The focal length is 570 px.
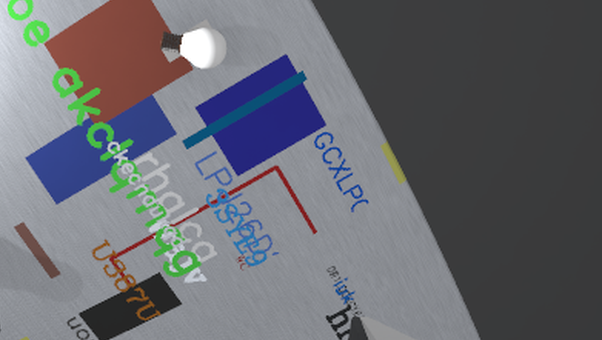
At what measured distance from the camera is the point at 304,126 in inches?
16.74

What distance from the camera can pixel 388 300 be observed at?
0.48 m

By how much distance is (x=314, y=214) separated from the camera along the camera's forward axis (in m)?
0.45

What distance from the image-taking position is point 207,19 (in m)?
0.39

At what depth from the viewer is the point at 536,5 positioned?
140.6 cm

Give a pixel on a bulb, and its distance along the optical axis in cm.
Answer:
(197, 46), 36.9 cm

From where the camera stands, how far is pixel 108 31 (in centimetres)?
38.2

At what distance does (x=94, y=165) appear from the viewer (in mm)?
409

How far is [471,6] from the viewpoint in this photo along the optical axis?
1.38m
